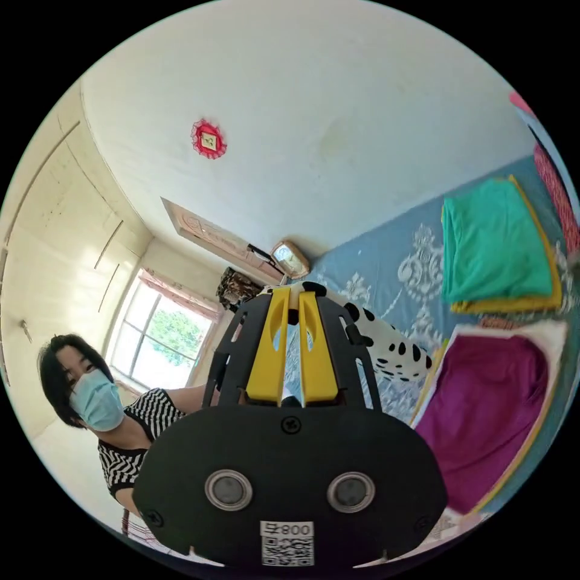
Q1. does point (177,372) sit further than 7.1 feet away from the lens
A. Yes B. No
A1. A. Yes

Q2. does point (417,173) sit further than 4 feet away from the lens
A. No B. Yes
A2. A. No

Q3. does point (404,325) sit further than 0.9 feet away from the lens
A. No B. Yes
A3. B. Yes

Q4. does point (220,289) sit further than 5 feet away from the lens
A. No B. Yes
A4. B. Yes

